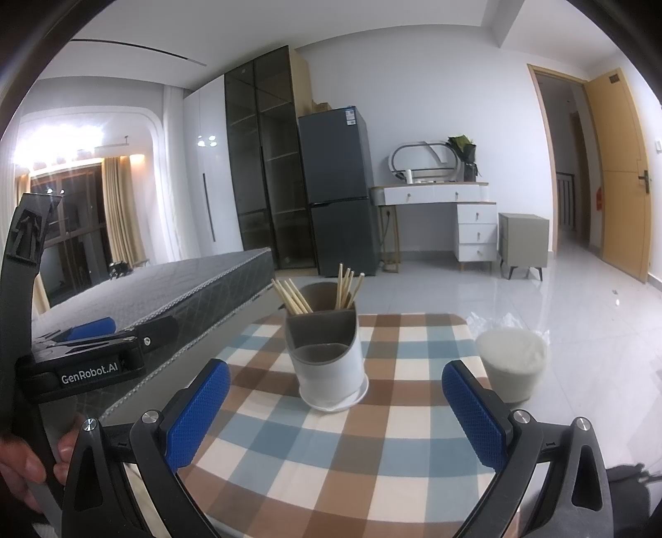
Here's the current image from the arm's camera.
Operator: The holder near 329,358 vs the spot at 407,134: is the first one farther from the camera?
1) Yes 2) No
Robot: 2
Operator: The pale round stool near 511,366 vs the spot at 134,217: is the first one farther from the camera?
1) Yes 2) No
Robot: 2
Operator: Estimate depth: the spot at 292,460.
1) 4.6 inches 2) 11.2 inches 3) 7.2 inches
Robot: 2
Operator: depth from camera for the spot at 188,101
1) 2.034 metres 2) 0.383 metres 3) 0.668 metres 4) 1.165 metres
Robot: 1
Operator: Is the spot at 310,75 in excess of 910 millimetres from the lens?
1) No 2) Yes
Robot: 2
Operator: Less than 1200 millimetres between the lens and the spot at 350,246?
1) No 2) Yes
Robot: 1
